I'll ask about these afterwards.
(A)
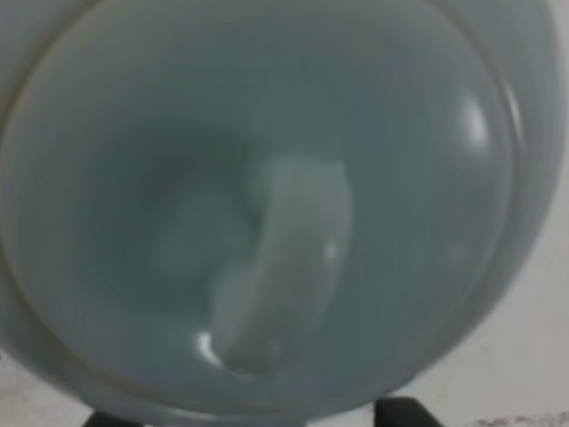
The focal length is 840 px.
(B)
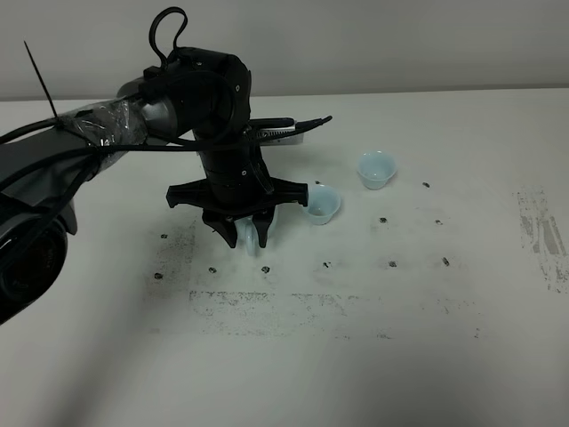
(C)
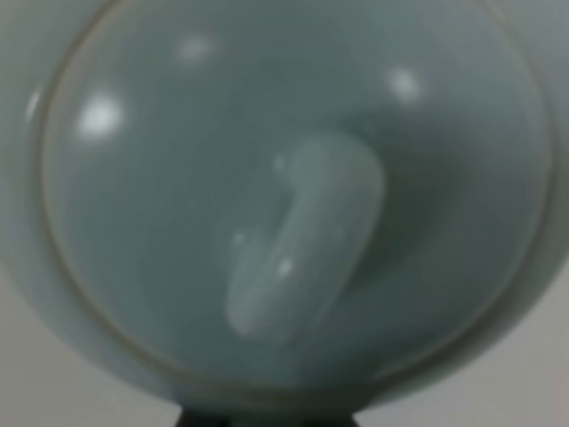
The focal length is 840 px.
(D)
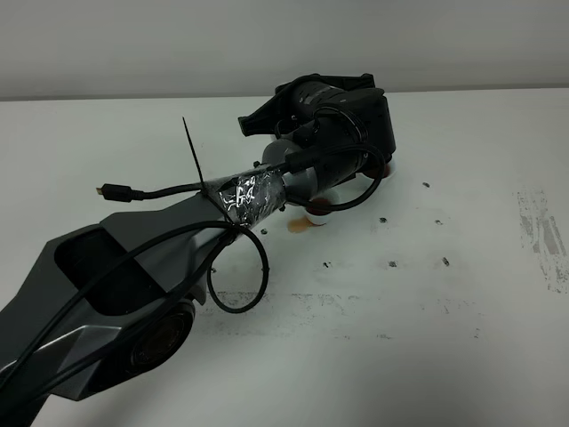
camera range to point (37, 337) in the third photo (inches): 11.5
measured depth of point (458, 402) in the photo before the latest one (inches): 12.3
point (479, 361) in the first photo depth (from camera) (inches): 7.3
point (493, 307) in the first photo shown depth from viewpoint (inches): 6.9
